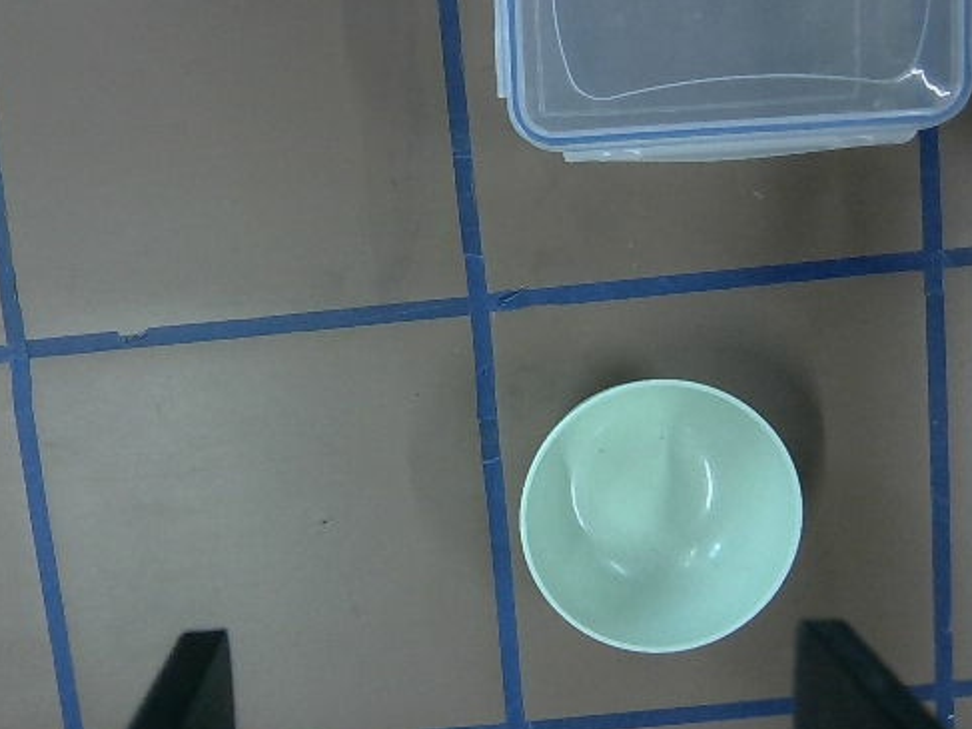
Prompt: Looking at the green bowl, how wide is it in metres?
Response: Approx. 0.133m

